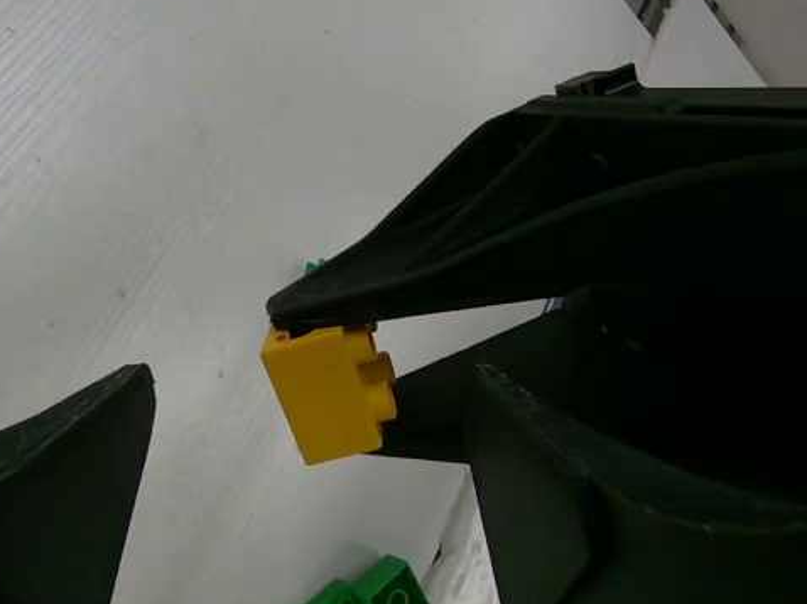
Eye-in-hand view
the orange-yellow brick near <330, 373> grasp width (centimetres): 2.8
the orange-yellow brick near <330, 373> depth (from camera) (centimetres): 14.9
